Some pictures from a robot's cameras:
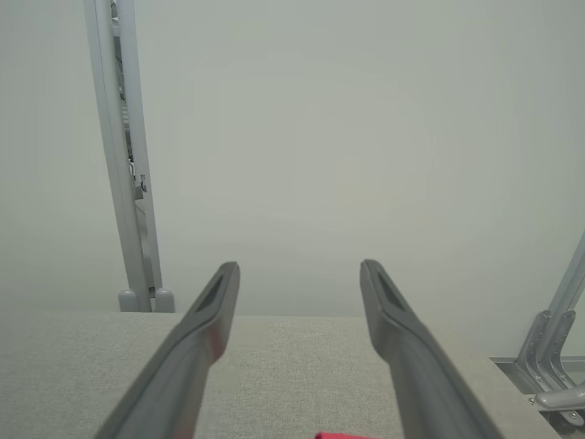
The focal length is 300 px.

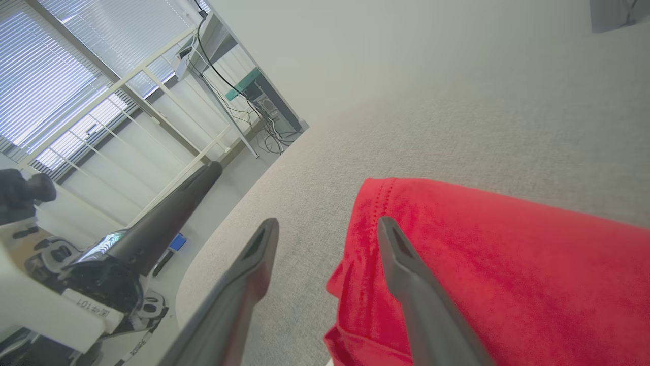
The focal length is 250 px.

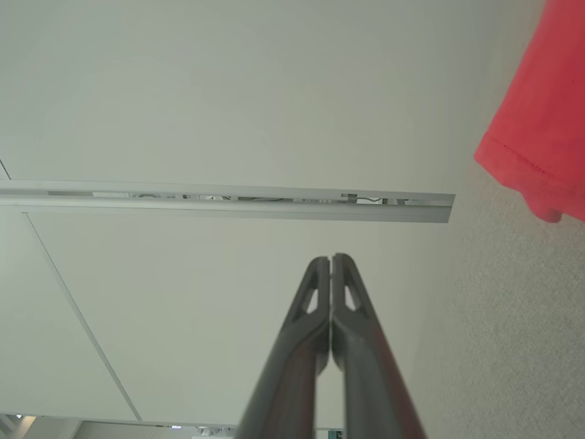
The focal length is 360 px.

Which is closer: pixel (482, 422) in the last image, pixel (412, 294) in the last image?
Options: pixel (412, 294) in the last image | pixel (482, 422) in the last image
pixel (482, 422) in the last image
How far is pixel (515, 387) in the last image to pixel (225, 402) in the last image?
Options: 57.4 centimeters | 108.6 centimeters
108.6 centimeters
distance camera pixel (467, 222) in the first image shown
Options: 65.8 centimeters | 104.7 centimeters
65.8 centimeters
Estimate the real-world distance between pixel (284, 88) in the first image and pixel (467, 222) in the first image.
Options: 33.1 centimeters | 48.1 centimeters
48.1 centimeters
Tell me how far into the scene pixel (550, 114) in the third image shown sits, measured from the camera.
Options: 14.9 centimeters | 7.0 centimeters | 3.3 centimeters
14.9 centimeters
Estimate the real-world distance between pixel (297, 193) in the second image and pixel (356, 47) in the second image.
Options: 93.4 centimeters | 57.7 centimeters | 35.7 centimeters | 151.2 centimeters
57.7 centimeters
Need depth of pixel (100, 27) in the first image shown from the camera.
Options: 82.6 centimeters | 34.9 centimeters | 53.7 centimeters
53.7 centimeters
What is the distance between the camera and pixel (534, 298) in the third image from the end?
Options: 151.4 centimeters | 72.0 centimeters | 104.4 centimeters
72.0 centimeters
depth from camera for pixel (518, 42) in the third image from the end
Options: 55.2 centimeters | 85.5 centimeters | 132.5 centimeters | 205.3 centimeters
55.2 centimeters
